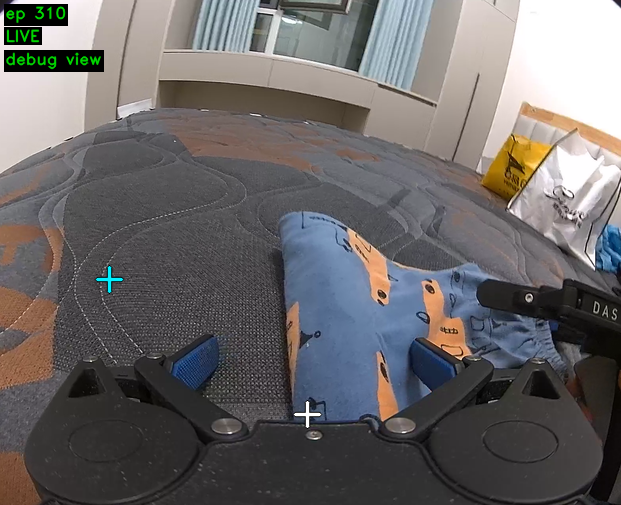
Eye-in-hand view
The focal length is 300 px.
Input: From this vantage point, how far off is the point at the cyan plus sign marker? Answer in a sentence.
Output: Its depth is about 174 mm.
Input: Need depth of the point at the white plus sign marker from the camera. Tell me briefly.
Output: Maybe 106 mm.
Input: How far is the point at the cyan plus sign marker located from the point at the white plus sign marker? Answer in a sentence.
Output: I'd say 164 mm.
